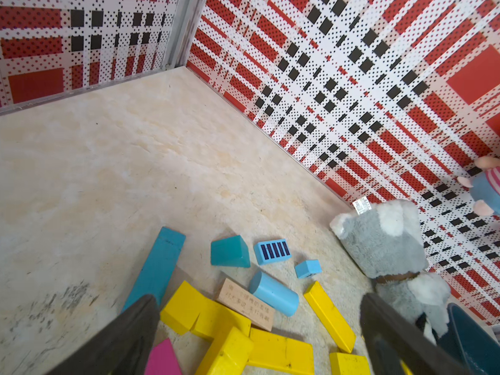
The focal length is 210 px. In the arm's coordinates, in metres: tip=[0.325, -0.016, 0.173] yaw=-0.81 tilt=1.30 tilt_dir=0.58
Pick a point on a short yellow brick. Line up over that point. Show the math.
Short yellow brick: pixel (180, 313)
Going straight down, the gripper lands at: (166, 354)
Gap right in the image ≈ 0.001 m
Gap up in the image ≈ 0.027 m
Image right, in the arm's axes = (cos(yaw), sin(yaw)) = (cos(-0.81), sin(-0.81)) = (0.689, -0.724)
Image up, in the arm's axes = (-sin(yaw), cos(yaw)) = (0.724, 0.689)
Move = gap right × image right + gap up × image up = 0.001 × (0.689, -0.724) + 0.027 × (0.724, 0.689) = (0.020, 0.018) m
Goal = tip + move = (0.325, -0.016) + (0.020, 0.018) = (0.345, 0.002) m
Distance to move = √(0.020² + 0.018²) = 0.027 m
Lined up before moving (within 0.02 m)? 0.027 ≥ 0.02, so no
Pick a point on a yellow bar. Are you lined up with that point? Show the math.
Yellow bar: pixel (226, 357)
Going straight down, the gripper lands at: (166, 354)
Gap right in the image ≈ 0.047 m
Gap up in the image ≈ -0.002 m
Image right, in the arm's axes = (cos(yaw), sin(yaw)) = (cos(-0.81), sin(-0.81)) = (0.689, -0.724)
Image up, in the arm's axes = (-sin(yaw), cos(yaw)) = (0.724, 0.689)
Move = gap right × image right + gap up × image up = 0.047 × (0.689, -0.724) + (-0.002) × (0.724, 0.689) = (0.031, -0.035) m
Goal = tip + move = (0.325, -0.016) + (0.031, -0.035) = (0.356, -0.051) m
Distance to move = √(0.031² + (-0.035)²) = 0.047 m
Lined up (within 0.02 m)? 0.047 ≥ 0.02, so no
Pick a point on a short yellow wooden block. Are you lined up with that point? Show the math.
Short yellow wooden block: pixel (330, 317)
Going straight down, the gripper lands at: (166, 354)
Gap right in the image ≈ 0.219 m
Gap up in the image ≈ 0.056 m
Image right, in the arm's axes = (cos(yaw), sin(yaw)) = (cos(-0.81), sin(-0.81)) = (0.689, -0.724)
Image up, in the arm's axes = (-sin(yaw), cos(yaw)) = (0.724, 0.689)
Move = gap right × image right + gap up × image up = 0.219 × (0.689, -0.724) + 0.056 × (0.724, 0.689) = (0.191, -0.120) m
Goal = tip + move = (0.325, -0.016) + (0.191, -0.120) = (0.516, -0.136) m
Distance to move = √(0.191² + (-0.120)²) = 0.226 m
Lined up (within 0.02 m)? 0.226 ≥ 0.02, so no
